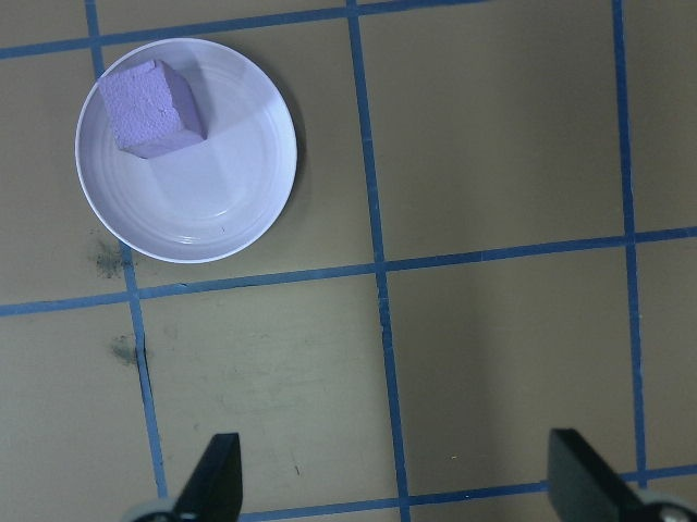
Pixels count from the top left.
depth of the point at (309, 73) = 46.6 cm
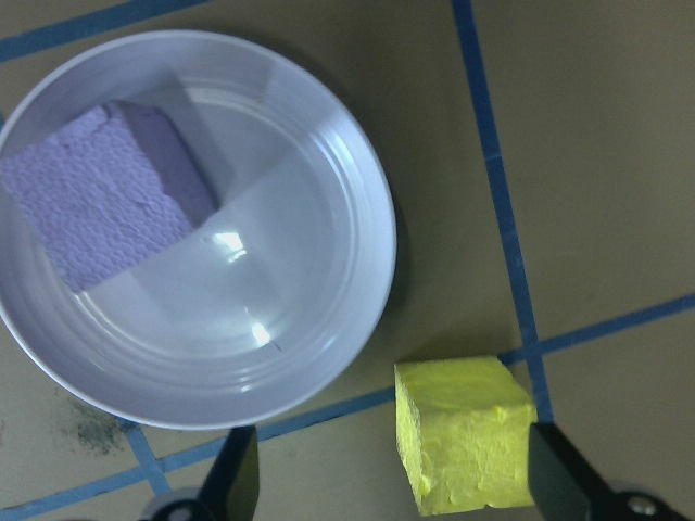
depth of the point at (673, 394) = 32.2 cm
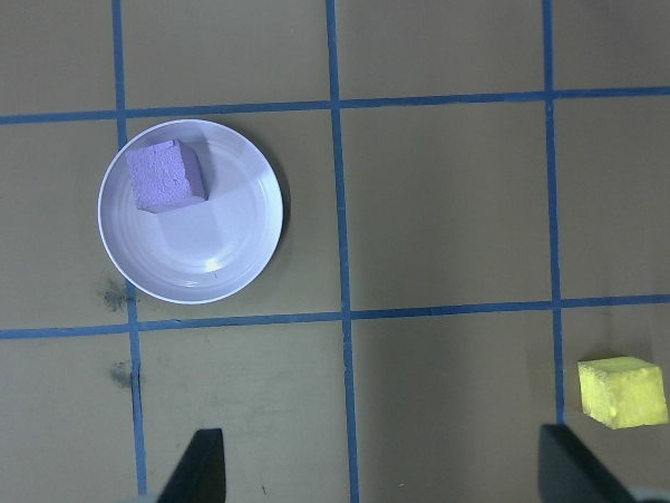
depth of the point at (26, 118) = 57.6 cm
